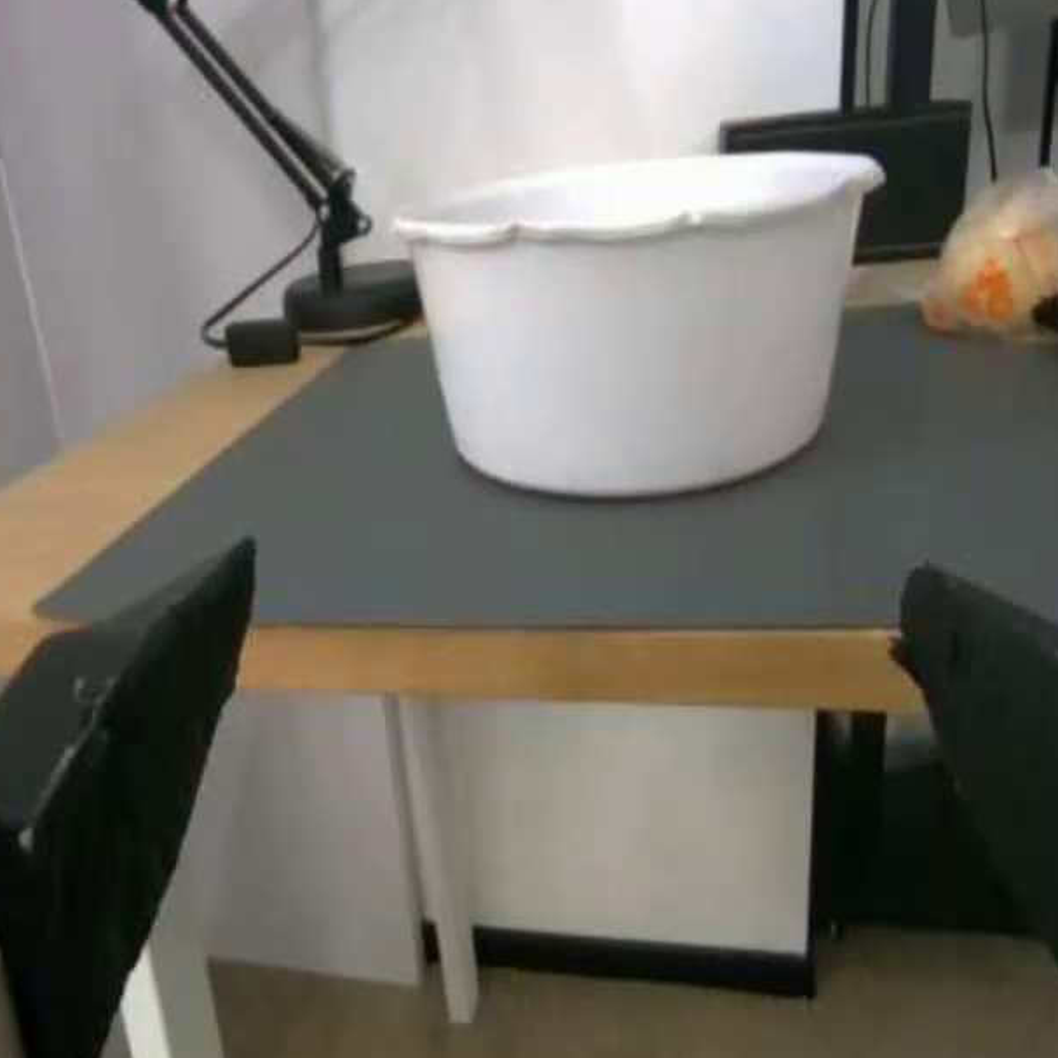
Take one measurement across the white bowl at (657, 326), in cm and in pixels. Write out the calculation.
Actual size ≈ 18.7 cm
Opposite edges: (435, 352), (840, 305)
Size in the image = √((840 − 435)² + (352 − 305)²) = 408 px
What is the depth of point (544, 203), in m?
0.52
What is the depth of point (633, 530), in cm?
36.9
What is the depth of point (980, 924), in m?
1.20
